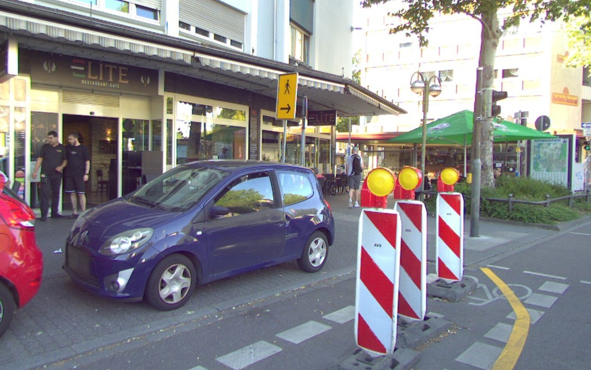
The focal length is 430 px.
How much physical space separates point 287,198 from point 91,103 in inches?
257

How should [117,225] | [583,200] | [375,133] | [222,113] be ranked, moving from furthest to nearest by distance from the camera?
[375,133], [583,200], [222,113], [117,225]

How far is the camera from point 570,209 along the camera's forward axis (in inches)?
478

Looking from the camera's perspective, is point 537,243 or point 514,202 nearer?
point 537,243

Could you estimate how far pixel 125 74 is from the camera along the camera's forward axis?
975 centimetres

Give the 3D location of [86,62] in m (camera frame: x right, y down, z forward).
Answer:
(-4.62, -2.59, 9.01)

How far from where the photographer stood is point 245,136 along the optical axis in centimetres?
1351

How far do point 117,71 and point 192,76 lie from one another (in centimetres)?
221

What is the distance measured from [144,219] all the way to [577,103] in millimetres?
36126

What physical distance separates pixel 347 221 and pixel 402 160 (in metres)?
35.5

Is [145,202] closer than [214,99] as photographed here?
Yes

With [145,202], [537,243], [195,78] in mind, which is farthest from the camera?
[195,78]

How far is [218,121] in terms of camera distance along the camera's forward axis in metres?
12.4

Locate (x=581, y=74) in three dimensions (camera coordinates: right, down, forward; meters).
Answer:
(20.06, -7.58, 33.16)

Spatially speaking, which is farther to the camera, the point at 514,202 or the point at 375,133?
the point at 375,133

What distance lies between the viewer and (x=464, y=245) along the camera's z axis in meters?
8.27

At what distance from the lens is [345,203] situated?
14.3 m

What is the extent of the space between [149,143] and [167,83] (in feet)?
5.24

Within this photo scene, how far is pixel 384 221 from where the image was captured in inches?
423

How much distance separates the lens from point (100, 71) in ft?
30.5

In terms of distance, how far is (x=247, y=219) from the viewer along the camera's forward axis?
198 inches

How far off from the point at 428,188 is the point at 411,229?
438 centimetres

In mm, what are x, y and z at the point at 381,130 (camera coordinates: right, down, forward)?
(6311, -3954, 33218)
